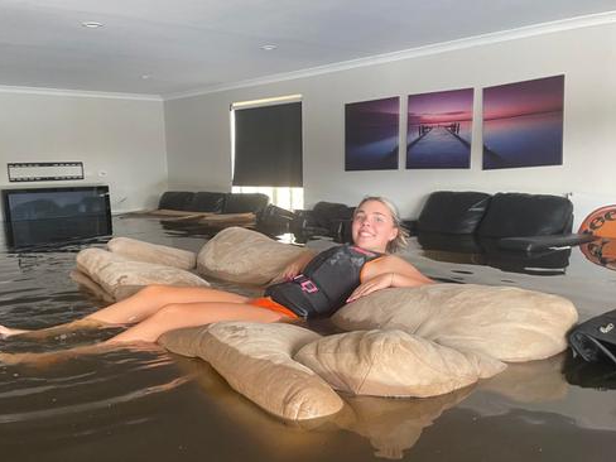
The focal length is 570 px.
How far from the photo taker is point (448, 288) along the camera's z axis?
2983 millimetres

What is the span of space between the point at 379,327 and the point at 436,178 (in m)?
5.27

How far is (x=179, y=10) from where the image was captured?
5.35 metres

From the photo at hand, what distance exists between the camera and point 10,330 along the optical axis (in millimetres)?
2947

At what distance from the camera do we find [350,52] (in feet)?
25.6

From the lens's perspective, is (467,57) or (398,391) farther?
(467,57)

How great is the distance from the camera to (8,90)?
34.6 ft

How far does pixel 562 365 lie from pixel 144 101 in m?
11.3

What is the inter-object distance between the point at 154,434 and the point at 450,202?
19.7 ft

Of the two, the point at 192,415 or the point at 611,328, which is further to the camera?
the point at 611,328

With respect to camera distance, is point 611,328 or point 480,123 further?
point 480,123

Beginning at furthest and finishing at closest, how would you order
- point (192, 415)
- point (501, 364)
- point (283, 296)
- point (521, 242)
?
point (521, 242) > point (283, 296) > point (501, 364) > point (192, 415)

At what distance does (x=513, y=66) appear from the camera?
693 cm

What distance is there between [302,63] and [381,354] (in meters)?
7.08

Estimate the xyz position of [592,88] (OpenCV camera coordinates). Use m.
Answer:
(3.10, -1.55, 6.34)

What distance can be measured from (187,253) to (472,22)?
395 cm

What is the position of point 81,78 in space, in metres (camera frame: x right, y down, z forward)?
(-3.92, -2.63, 9.69)

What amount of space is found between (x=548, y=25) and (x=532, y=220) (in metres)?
2.19

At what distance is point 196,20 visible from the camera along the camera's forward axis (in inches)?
227

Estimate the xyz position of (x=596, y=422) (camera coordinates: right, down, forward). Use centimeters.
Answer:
(101, 67, 204)

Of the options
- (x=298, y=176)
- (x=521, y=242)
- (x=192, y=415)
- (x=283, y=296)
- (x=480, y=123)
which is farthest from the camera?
(x=298, y=176)

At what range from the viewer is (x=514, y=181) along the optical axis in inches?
279

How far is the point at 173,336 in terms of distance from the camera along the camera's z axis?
278cm
